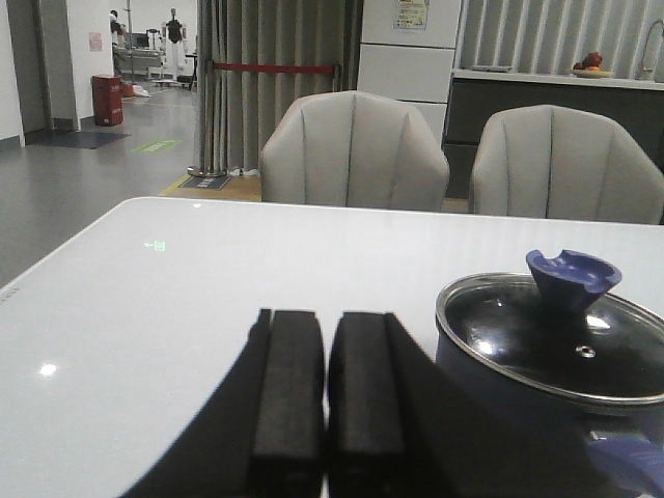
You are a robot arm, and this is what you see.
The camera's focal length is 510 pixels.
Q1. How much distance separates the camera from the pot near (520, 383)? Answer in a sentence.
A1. It's 0.302m away.

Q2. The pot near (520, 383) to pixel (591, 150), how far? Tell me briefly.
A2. Looks like 1.207m.

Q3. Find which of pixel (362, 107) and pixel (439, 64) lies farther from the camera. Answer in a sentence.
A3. Pixel (439, 64) is further.

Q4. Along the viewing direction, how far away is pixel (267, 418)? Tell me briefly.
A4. About 0.082m from the camera.

